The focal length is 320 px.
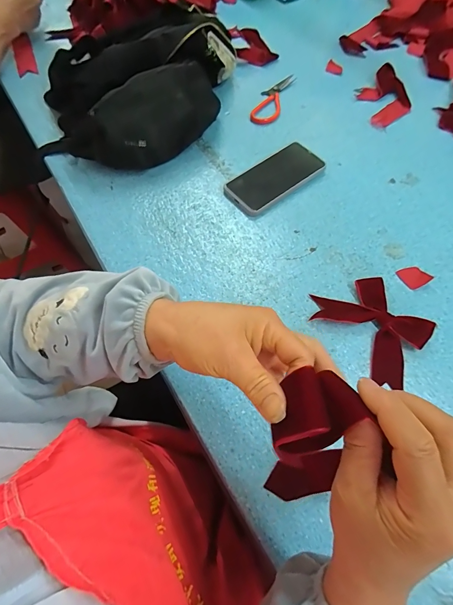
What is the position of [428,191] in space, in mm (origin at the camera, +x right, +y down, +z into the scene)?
(326, -179, 526)

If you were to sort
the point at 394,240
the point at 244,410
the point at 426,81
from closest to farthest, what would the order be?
1. the point at 244,410
2. the point at 394,240
3. the point at 426,81

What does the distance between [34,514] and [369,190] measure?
56.8 cm

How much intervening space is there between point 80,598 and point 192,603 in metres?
0.154

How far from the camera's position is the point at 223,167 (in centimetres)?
54.7

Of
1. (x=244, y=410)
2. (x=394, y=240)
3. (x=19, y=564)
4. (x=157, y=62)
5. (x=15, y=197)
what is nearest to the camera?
(x=19, y=564)

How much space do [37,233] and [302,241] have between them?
0.832m

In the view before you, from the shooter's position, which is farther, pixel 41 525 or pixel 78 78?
pixel 78 78

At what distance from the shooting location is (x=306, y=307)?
43.1 cm

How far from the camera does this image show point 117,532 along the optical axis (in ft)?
0.759

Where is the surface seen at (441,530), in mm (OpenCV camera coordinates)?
(101, 106, 152)

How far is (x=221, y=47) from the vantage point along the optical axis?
59.7 centimetres

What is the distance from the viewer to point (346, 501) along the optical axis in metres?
0.185

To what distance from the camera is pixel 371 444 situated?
0.182 meters

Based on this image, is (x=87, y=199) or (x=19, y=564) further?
(x=87, y=199)

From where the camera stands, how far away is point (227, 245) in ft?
1.565

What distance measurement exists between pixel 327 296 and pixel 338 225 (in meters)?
0.126

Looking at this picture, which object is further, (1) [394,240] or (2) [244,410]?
(1) [394,240]

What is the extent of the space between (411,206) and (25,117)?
70.7 centimetres

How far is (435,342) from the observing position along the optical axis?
410 mm

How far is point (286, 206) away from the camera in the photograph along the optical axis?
0.508 metres

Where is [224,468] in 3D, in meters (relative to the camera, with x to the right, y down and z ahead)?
(-0.002, 0.175, 0.344)

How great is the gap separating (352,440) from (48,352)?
0.794 ft
